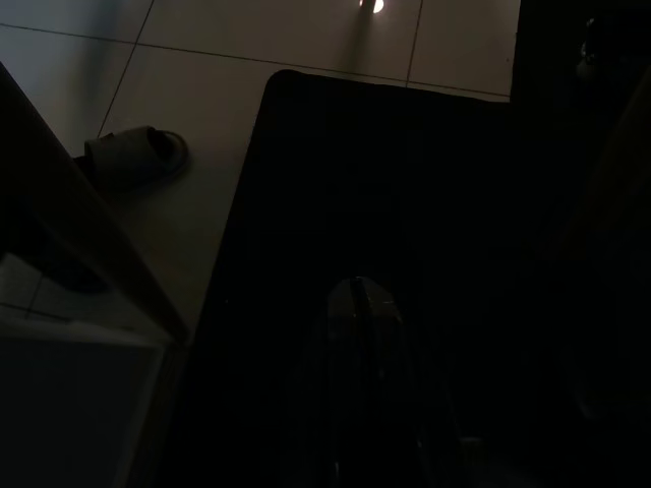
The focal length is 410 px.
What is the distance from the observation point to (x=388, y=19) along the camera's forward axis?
934mm

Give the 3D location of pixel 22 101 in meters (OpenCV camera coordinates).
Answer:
(-0.215, -0.100, 0.279)

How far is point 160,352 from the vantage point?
65.2 centimetres

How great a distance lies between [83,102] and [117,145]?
0.213m

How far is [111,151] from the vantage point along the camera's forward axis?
79.8cm

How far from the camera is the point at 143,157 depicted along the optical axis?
31.79 inches

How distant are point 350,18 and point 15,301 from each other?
0.953 m

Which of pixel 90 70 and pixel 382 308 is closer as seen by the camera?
pixel 382 308

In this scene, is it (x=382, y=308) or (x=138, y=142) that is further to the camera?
(x=138, y=142)

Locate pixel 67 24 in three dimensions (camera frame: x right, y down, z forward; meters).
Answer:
(-0.638, -0.535, 0.970)

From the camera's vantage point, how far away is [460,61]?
893 millimetres

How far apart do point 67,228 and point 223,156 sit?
520 mm

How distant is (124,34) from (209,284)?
660 millimetres

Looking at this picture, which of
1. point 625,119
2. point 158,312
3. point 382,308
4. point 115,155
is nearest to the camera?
point 382,308

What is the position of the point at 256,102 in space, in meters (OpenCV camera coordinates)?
(-0.157, -0.312, 0.886)

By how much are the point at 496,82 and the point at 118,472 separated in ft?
3.306

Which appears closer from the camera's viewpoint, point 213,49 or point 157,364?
point 157,364

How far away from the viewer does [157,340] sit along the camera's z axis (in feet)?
2.174

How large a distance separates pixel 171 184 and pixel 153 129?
0.382 ft

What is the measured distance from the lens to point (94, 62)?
0.935 metres

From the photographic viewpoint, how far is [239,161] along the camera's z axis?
85.1 cm

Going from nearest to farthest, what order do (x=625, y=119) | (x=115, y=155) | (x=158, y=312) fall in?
(x=625, y=119)
(x=158, y=312)
(x=115, y=155)

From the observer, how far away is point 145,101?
2.951ft
